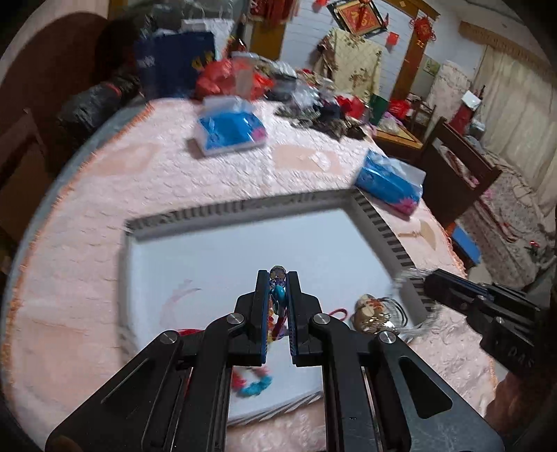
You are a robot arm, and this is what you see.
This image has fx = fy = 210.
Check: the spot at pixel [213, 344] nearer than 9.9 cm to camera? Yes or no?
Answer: yes
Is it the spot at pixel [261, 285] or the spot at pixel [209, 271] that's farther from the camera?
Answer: spot at pixel [209, 271]
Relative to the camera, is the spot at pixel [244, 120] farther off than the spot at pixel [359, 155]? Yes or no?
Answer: no
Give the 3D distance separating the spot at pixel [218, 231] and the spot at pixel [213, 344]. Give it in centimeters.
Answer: 20.6
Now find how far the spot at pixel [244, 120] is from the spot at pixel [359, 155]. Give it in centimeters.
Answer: 29.2
